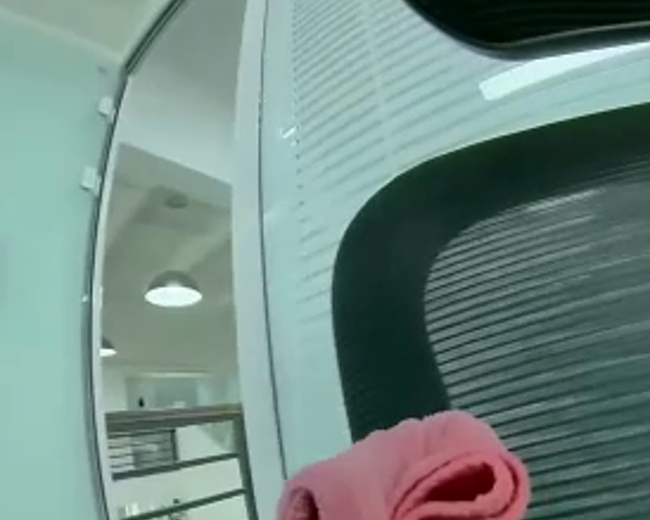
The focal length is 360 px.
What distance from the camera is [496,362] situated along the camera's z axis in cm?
13.6

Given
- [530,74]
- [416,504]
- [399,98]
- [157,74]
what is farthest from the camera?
[157,74]

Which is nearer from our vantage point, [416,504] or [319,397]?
[416,504]

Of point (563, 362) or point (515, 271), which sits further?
point (515, 271)

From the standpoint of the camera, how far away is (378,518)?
73 mm

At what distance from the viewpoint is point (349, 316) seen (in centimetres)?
16.9

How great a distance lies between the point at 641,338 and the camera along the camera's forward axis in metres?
0.105

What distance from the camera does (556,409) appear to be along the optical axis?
4.46 inches

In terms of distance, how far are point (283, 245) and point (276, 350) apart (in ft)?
0.365

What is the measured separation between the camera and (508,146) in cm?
17.2

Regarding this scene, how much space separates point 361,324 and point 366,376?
2.6 cm

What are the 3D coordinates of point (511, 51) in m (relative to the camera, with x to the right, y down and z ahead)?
(0.068, -0.088, 0.130)

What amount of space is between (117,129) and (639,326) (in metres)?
1.664

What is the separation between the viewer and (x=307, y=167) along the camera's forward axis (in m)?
0.416

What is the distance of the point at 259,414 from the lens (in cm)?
34.5

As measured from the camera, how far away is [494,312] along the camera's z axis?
0.147 metres

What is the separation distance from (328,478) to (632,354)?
12.4cm

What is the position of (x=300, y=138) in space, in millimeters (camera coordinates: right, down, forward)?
(-31, -142, 440)

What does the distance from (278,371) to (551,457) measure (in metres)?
0.279

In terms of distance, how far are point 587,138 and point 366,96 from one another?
282mm

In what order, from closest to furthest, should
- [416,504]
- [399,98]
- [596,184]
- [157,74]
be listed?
[416,504]
[596,184]
[399,98]
[157,74]

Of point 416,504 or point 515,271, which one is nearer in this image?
point 416,504

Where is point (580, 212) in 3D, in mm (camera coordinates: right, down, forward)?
(112, -28, 141)
